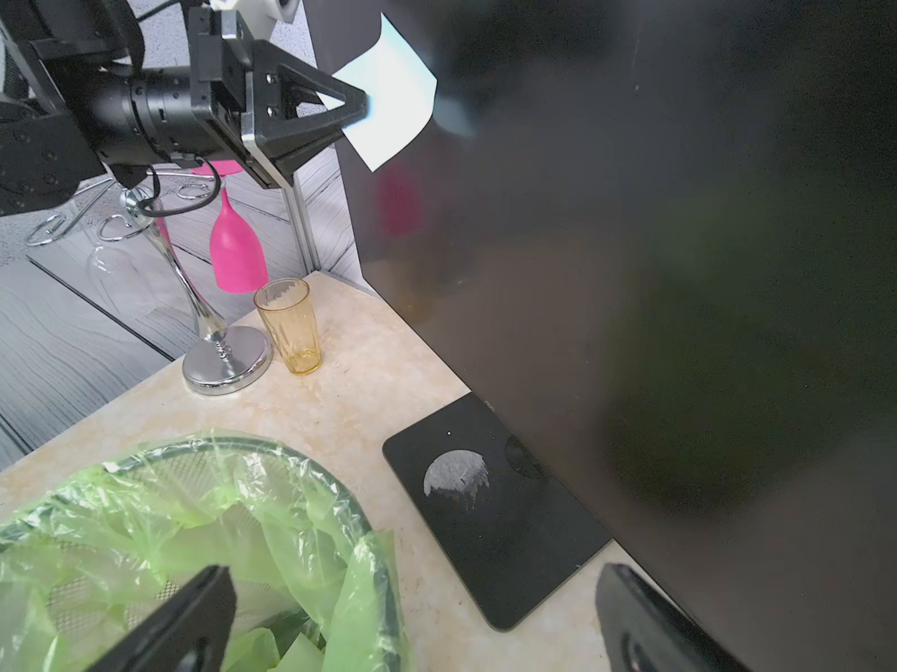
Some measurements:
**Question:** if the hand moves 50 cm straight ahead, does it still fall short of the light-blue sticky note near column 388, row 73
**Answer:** no

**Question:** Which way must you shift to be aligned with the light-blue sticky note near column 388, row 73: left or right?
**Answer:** left

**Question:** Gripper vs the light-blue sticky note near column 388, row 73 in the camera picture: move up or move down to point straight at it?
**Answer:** up

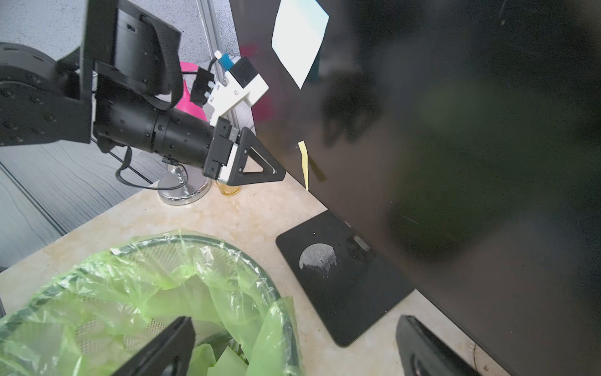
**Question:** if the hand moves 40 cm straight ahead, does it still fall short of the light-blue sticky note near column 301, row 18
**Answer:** no

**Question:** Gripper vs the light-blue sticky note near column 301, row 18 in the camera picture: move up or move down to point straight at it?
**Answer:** up

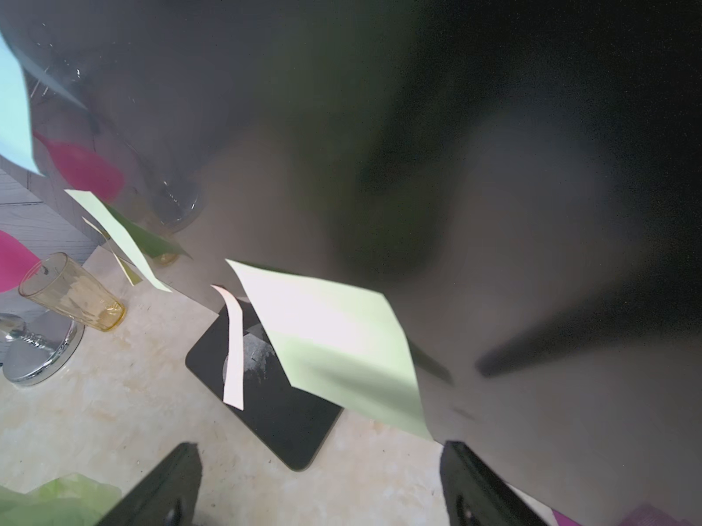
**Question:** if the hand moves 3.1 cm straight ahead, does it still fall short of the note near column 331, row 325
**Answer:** no

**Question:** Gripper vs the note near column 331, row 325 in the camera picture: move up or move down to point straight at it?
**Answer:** up

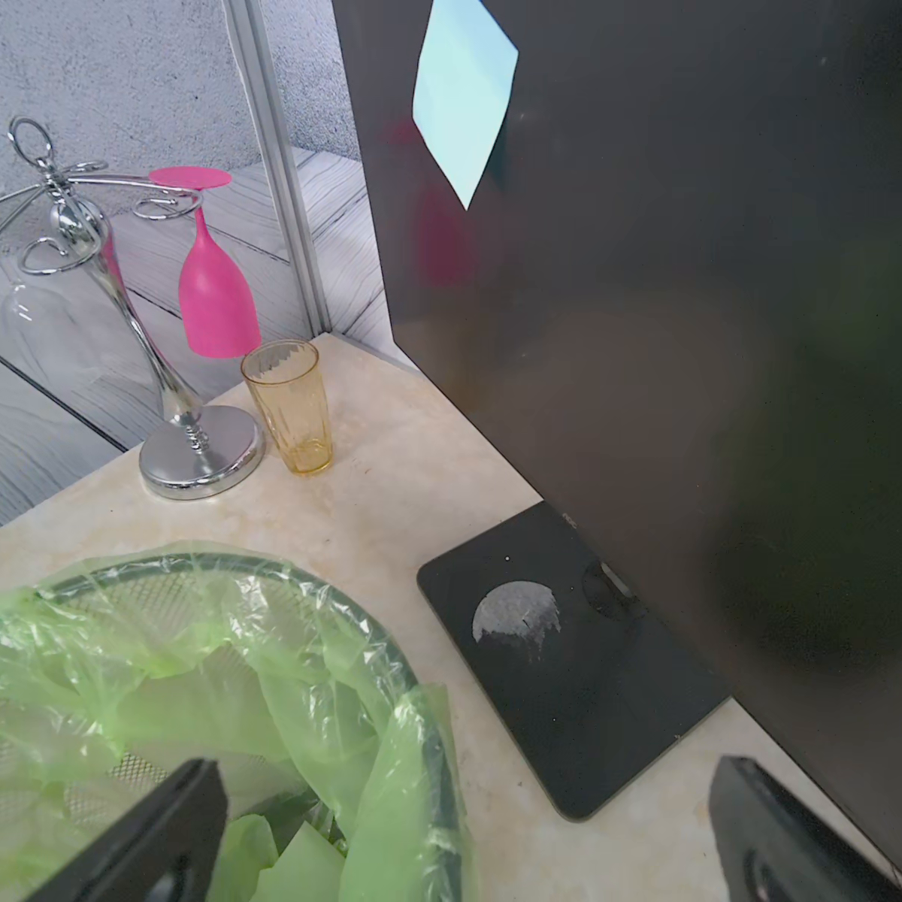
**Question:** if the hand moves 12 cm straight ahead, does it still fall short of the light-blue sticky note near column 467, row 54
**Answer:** yes

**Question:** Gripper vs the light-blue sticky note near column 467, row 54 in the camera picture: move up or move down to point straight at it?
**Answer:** up

